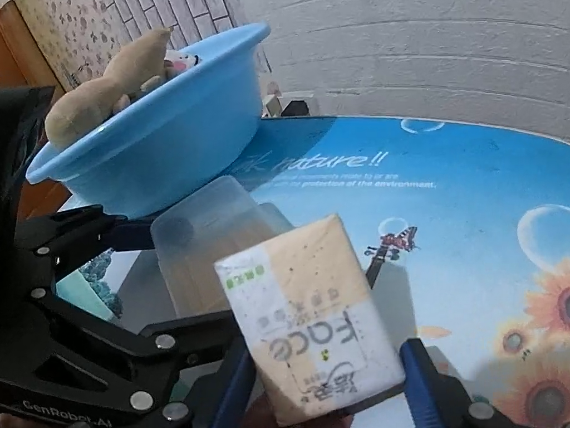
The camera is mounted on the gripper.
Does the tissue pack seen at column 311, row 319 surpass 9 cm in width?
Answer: Nope
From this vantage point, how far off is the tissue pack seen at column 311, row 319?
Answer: About 10.8 cm
